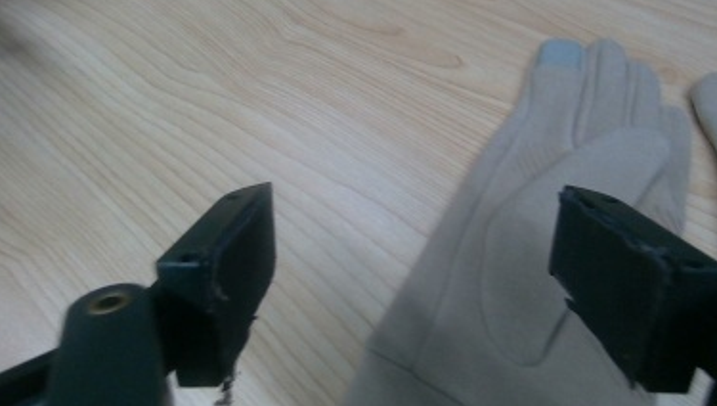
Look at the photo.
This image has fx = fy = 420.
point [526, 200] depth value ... 17.2cm
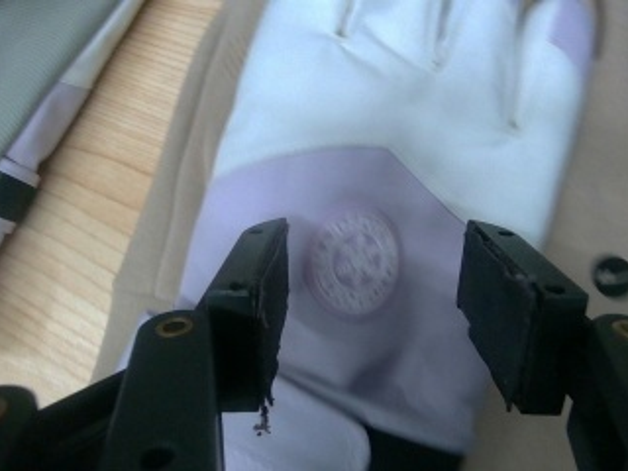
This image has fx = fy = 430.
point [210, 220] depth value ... 12.2cm
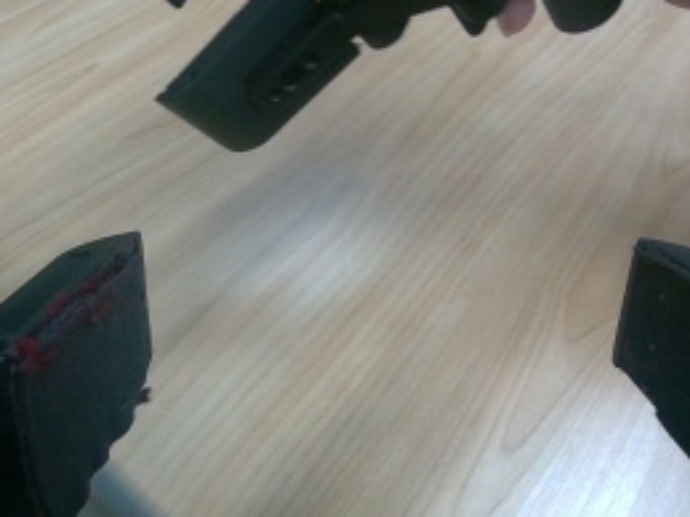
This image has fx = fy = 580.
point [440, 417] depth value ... 22.4cm
